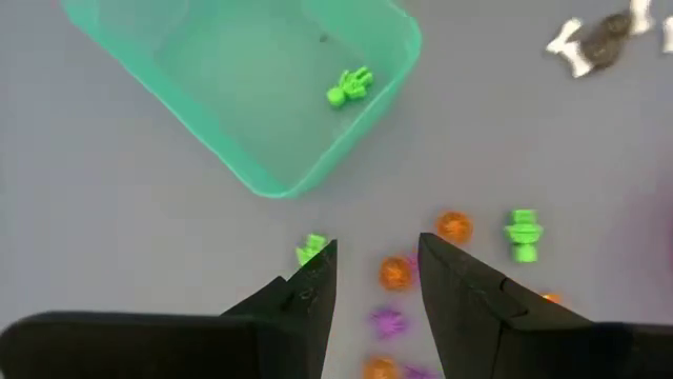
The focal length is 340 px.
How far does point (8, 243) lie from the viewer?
25.2cm

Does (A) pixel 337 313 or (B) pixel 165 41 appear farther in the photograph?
(B) pixel 165 41

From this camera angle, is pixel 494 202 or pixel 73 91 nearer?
pixel 494 202

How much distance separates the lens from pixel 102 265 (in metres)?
0.24

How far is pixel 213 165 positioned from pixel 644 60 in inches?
12.28

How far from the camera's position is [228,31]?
258mm

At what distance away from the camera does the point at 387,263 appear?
22.6 centimetres

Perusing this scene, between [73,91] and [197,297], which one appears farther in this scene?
[73,91]

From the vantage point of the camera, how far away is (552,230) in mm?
227

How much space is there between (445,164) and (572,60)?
11.5 centimetres

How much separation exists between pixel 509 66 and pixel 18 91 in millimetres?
374

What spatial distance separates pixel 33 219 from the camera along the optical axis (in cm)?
25.3

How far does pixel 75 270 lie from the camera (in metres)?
0.25

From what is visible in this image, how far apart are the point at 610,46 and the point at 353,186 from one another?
196mm

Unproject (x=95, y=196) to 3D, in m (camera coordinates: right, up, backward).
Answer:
(-0.182, -0.002, -0.251)

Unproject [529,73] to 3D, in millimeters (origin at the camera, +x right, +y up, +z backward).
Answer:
(134, 85, -239)

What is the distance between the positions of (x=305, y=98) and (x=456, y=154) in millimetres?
115

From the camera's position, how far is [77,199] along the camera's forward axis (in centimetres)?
25.2

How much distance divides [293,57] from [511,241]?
20.2cm

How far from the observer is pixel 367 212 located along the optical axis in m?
0.24

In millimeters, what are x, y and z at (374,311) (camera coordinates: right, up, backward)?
(24, -79, -229)
